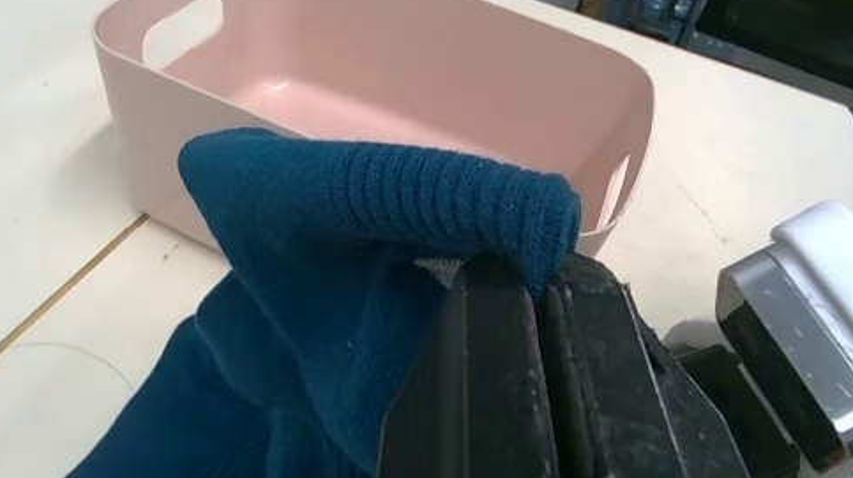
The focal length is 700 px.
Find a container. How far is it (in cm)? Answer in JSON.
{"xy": [332, 44], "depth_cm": 42.9}
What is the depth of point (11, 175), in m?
0.339
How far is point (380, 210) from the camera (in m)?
0.093
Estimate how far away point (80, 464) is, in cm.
24.4
